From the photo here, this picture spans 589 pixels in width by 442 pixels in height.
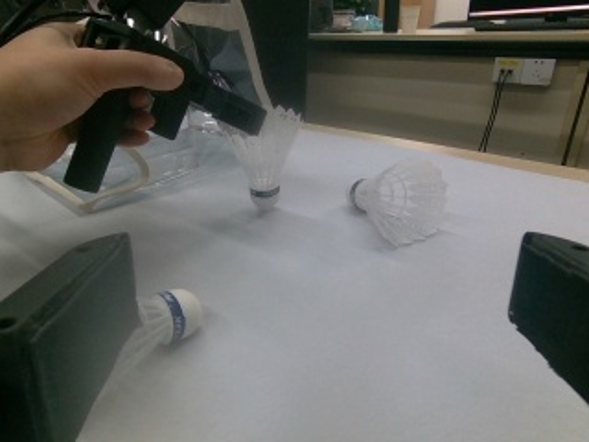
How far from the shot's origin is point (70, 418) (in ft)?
0.202

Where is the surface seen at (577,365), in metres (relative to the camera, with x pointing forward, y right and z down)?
(0.078, 0.055, 0.028)

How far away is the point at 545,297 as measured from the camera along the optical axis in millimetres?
85

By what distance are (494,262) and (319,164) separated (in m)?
0.226

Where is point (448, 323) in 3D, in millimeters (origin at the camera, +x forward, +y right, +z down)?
(215, 82, 55)

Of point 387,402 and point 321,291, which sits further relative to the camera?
point 321,291

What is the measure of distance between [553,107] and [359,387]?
1.486 metres

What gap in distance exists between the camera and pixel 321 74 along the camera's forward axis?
72.40 inches

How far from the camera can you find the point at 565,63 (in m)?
1.259

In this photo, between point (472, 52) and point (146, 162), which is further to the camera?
point (472, 52)

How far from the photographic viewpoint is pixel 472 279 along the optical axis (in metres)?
0.249

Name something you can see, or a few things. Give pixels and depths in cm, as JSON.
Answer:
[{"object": "white shuttlecock", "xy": [265, 157], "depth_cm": 32.0}]

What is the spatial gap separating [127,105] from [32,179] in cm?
23.2

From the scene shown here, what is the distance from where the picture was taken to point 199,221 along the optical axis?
32.9 cm

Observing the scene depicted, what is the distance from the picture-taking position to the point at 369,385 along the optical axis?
7.11 inches

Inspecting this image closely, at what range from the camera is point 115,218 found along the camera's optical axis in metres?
0.341

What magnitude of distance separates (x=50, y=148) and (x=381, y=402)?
237mm

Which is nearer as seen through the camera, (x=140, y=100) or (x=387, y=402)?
(x=387, y=402)
